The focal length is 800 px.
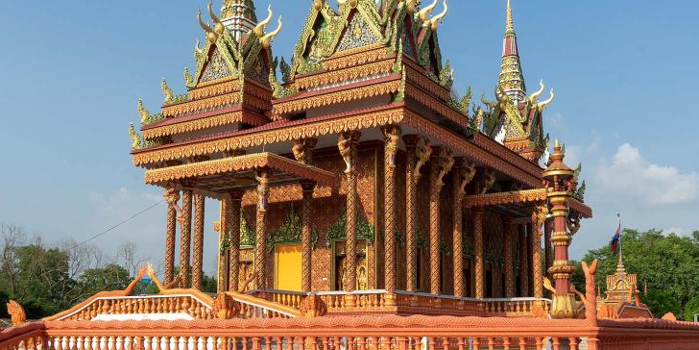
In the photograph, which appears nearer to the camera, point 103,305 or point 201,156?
point 103,305

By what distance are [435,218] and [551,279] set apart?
10.3 metres

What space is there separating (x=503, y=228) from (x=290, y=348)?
59.8 feet

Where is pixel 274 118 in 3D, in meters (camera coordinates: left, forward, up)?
(2.02, 21.49, 1.51)

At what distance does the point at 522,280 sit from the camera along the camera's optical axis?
28.4 metres

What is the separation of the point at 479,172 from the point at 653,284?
50.3 meters

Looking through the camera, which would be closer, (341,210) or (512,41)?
(341,210)

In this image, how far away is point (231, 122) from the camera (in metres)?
22.1

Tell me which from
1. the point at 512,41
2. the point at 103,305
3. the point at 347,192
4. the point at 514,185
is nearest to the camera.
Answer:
the point at 103,305

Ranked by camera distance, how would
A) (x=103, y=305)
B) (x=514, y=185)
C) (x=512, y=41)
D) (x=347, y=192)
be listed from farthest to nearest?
1. (x=512, y=41)
2. (x=514, y=185)
3. (x=347, y=192)
4. (x=103, y=305)

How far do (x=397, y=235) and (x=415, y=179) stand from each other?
1467 mm

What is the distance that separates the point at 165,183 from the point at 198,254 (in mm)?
2753

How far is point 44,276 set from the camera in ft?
183

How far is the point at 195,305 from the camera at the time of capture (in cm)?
1504

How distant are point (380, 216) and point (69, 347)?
29.6 feet

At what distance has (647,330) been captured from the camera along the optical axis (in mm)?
10091

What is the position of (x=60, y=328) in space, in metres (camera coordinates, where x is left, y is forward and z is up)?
(4.43, 12.42, -2.34)

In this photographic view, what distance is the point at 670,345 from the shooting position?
38.5ft

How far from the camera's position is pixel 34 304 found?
42649 millimetres

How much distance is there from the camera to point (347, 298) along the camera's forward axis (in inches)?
700

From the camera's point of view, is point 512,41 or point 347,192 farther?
point 512,41

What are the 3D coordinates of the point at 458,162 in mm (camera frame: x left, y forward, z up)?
(-2960, 21736, 327)

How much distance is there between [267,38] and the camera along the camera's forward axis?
23471 mm
